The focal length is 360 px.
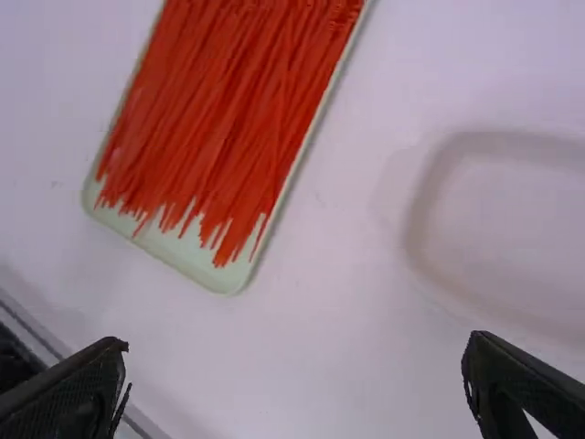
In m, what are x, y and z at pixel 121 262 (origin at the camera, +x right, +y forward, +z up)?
(-0.205, 0.423, -0.046)

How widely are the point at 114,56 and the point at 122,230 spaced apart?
0.792 feet

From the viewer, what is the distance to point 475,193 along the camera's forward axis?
292 millimetres

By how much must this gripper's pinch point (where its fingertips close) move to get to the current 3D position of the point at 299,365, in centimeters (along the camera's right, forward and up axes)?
(0.5, 23.2, -9.5)

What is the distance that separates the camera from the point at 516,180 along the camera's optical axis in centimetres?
28.2

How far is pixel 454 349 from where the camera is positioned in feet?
0.93

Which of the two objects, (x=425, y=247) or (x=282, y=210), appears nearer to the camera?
(x=425, y=247)

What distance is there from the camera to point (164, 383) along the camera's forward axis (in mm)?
378

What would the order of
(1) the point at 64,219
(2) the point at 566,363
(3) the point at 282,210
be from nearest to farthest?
(2) the point at 566,363
(3) the point at 282,210
(1) the point at 64,219

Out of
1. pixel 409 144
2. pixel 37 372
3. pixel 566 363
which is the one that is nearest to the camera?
pixel 566 363

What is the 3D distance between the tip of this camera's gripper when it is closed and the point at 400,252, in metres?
0.19

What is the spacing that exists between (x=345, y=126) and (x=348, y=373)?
0.23m

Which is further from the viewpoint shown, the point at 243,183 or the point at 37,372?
the point at 37,372

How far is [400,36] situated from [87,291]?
45.2 cm

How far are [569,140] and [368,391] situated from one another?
244 mm

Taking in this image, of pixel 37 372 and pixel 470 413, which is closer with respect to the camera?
pixel 470 413

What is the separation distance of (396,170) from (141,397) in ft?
1.16

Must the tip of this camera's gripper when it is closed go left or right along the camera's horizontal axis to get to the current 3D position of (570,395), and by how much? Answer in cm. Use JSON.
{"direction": "right", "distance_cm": 4.7}

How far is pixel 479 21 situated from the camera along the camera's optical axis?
31.2 centimetres

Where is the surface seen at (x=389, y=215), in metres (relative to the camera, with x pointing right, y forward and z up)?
(0.074, 0.276, 0.006)

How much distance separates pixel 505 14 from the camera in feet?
1.00

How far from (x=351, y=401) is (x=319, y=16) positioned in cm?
36.3

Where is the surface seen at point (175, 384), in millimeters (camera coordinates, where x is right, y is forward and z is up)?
(-124, 373, -168)

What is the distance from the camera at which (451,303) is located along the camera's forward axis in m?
0.29

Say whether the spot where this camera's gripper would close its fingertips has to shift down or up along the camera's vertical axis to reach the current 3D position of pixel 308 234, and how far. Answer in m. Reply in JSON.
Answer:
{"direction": "up", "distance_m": 0.025}

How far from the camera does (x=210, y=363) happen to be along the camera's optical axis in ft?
1.18

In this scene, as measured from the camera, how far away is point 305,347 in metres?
0.33
